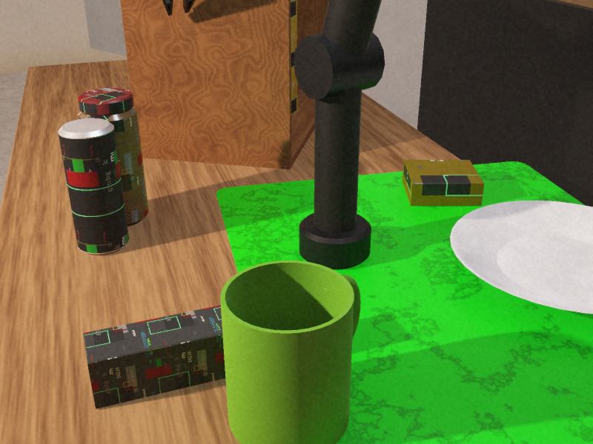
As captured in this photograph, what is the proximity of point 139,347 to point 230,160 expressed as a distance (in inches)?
18.38

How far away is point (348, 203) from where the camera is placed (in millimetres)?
649

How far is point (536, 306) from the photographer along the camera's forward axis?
0.606 m

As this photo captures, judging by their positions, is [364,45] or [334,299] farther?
[364,45]

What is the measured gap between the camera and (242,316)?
1.556 ft

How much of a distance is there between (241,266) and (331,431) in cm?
25.7

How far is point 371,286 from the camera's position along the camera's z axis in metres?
0.637

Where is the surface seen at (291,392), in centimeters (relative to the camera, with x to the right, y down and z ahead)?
(-0.3, 10.7, 41.9)

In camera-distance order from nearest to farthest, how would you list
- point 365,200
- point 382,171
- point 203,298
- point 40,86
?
1. point 203,298
2. point 365,200
3. point 382,171
4. point 40,86

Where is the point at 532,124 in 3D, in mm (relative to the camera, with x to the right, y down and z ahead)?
(465, -192, 1317)

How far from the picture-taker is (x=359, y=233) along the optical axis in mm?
660

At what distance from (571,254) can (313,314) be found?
334 mm

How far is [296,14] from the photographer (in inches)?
40.48

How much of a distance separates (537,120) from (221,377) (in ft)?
3.266

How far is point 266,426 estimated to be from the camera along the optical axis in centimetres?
43.5

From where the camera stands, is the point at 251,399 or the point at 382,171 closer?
the point at 251,399

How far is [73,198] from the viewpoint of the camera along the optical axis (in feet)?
2.191

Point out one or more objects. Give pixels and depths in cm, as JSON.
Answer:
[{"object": "mug", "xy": [289, 365], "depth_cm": 40.9}, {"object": "can", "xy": [94, 185], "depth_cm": 65.6}, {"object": "box", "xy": [442, 183], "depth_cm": 78.3}]
